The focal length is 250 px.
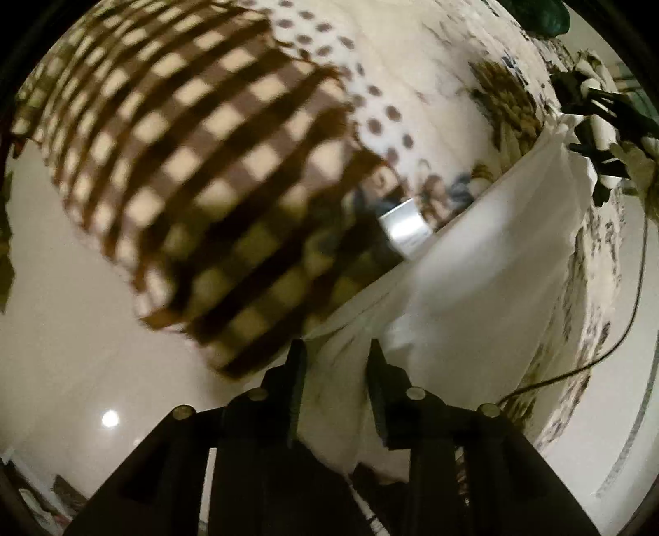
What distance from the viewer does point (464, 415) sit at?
7.1 cm

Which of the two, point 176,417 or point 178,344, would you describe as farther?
point 178,344

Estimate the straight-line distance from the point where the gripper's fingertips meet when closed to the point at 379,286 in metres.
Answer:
0.04

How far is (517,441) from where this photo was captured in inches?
2.04

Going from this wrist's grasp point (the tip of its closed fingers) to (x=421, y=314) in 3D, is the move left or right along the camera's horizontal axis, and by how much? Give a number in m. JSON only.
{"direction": "right", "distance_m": 0.050}

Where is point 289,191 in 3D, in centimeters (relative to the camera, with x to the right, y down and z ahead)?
(-2.1, -4.2, 11.5)

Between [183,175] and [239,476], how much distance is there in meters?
0.12

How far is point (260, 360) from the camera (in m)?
0.12

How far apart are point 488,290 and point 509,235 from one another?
0.148ft

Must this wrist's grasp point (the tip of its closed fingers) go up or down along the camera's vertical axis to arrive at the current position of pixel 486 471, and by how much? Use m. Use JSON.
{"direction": "down", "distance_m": 0.021}

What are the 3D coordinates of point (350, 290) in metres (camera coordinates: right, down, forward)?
(0.009, 0.006, 0.130)

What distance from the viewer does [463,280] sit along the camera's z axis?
14.1cm

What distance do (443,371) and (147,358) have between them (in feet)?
0.56

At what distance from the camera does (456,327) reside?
0.14m

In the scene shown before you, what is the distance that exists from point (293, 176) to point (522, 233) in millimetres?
164

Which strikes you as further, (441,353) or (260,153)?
(441,353)

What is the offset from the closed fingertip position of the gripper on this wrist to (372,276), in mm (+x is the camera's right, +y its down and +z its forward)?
(21, -36, 3)

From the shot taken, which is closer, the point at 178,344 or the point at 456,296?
the point at 178,344

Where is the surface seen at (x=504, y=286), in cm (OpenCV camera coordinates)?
(11.9, 0.5, 14.6)

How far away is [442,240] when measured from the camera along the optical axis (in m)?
0.14

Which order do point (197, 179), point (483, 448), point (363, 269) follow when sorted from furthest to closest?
1. point (363, 269)
2. point (197, 179)
3. point (483, 448)

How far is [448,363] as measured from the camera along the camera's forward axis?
14.0 cm

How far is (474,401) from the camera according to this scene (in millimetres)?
147

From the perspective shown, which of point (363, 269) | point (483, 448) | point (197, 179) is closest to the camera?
point (483, 448)

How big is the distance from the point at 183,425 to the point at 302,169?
0.394 ft

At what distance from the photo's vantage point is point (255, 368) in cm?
11.9

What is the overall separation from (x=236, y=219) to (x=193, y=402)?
0.327 feet
